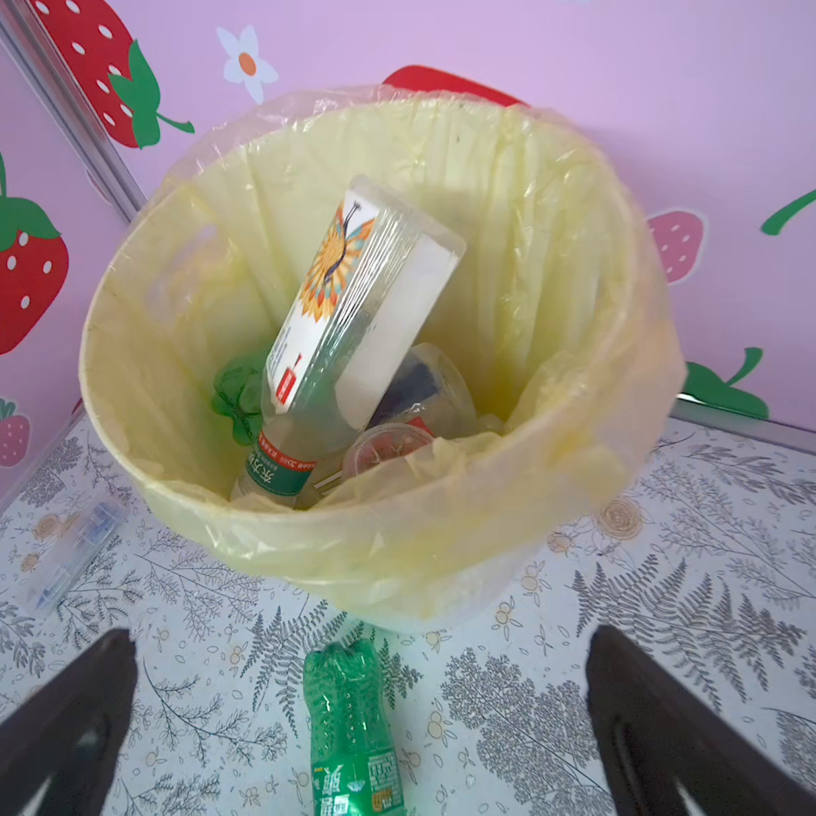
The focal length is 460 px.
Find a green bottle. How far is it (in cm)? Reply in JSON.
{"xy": [352, 734], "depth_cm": 31.8}
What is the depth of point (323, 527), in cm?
14.5
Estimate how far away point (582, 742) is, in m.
0.34
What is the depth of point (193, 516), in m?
0.16
